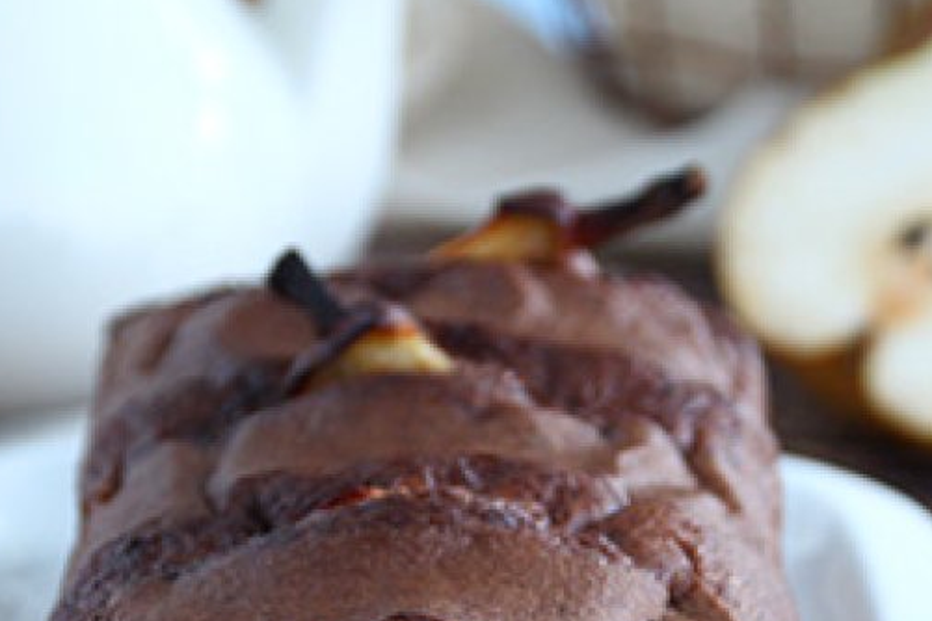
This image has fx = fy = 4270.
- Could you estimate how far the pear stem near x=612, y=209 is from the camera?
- Approx. 63.4 centimeters
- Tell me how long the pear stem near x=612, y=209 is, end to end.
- Approx. 3.1 centimeters
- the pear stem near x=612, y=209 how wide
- Approx. 0.6 centimeters
